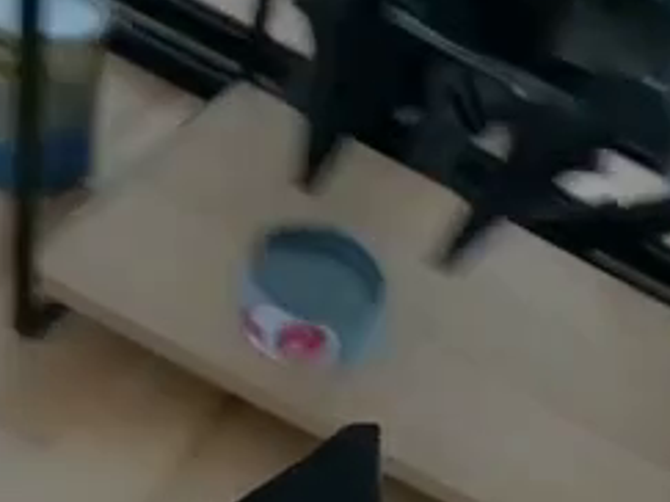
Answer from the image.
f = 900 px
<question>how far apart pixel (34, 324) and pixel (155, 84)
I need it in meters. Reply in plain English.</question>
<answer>Best guess: 0.221 m.</answer>
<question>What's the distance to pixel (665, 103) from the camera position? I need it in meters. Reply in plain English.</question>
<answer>The camera is 0.298 m from pixel (665, 103).</answer>
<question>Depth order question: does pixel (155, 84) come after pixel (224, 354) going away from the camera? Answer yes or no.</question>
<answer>Yes</answer>
